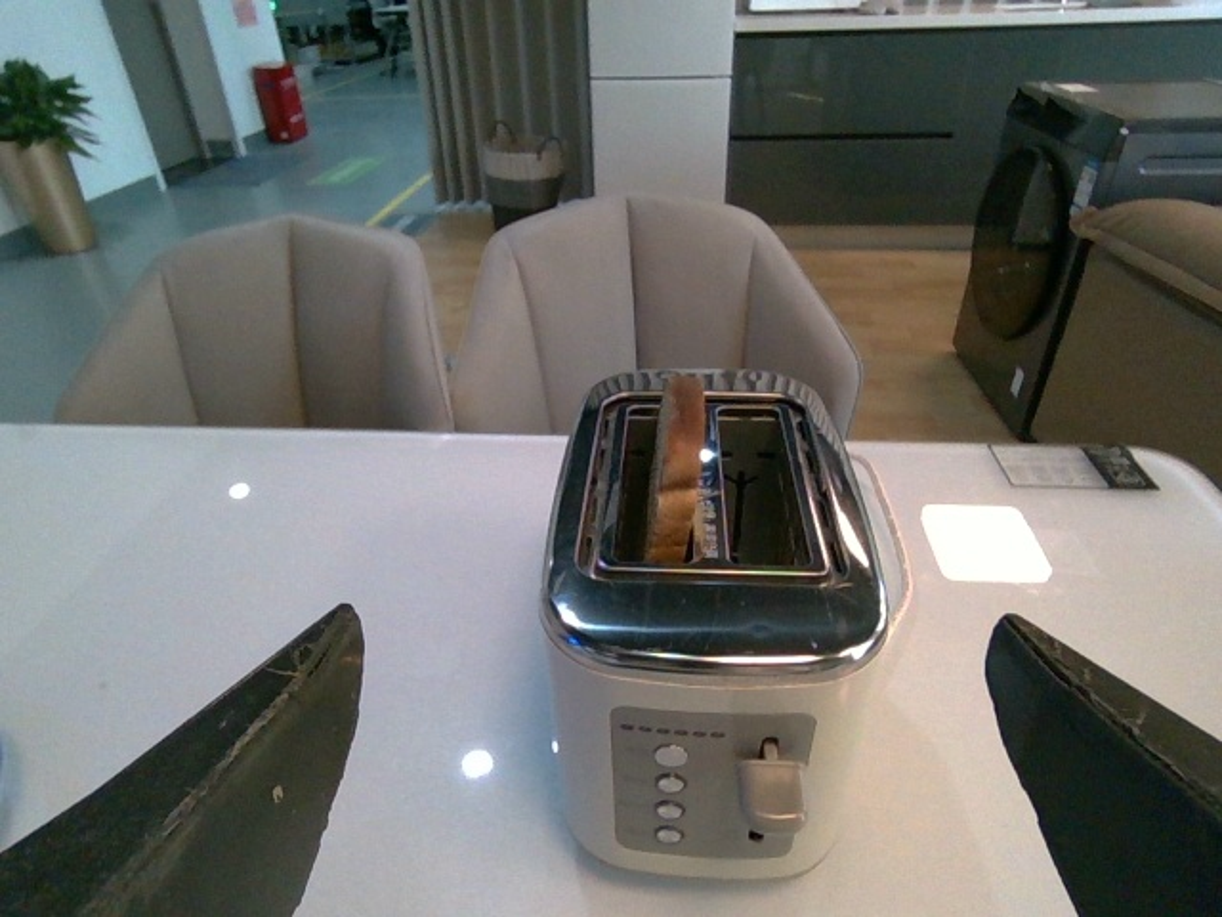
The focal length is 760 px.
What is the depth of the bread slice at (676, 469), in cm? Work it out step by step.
Real size ≈ 2.4 cm
Edge pixels: (651, 466), (699, 472)
Apparent size = √((699 − 651)² + (472 − 466)²) = 48 px
Distance from the camera = focal length × real size ÷ apparent size = 760 × 2.4 ÷ 48 = 38.0 cm
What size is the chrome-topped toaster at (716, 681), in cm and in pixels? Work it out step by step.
Real size ≈ 28.4 cm
Edge pixels: (716, 371), (716, 875)
Apparent size = 875 − 371 = 504 px
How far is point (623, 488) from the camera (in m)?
0.409
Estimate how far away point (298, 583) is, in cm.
62.1
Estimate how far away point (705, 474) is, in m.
0.396
